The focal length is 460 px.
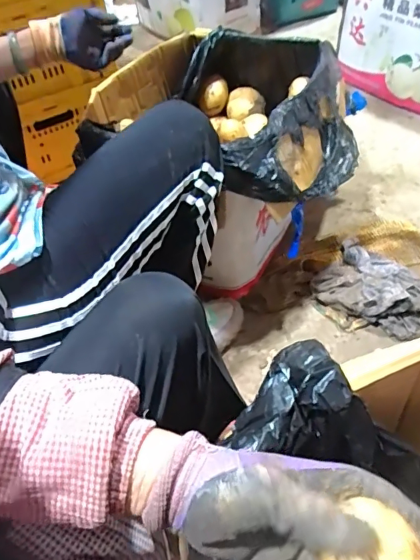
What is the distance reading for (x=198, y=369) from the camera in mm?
441

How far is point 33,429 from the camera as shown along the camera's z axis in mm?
306

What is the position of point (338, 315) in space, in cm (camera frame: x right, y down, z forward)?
(25.5, 6.9, 92.4)

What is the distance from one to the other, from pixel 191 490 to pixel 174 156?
0.41 meters

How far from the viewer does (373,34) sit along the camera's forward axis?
1.24 meters

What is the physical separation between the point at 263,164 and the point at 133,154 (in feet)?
0.73

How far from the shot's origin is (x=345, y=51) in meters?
1.36

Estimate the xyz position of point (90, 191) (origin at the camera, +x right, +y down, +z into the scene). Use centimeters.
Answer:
(-15.2, -11.4, 57.3)

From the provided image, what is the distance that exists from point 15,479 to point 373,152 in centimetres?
119.0

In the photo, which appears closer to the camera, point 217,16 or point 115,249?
point 115,249

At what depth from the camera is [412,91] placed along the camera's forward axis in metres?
1.28

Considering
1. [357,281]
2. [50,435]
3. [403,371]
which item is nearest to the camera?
[50,435]

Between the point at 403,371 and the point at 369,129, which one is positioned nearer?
the point at 403,371

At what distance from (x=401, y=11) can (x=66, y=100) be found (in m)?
0.90

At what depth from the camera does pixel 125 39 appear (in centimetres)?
73.8

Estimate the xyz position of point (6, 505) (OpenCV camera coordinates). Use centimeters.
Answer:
(-13.1, 14.4, 30.8)

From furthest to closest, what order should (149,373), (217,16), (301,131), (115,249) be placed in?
(217,16) > (301,131) > (115,249) > (149,373)

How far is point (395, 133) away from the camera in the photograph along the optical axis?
127.4 cm

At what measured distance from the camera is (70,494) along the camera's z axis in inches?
11.87

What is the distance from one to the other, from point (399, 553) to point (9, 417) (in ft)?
0.81

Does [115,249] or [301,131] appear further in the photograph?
[301,131]

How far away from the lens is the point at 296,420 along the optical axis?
421mm

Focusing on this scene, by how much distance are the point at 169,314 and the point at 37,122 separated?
0.91 meters
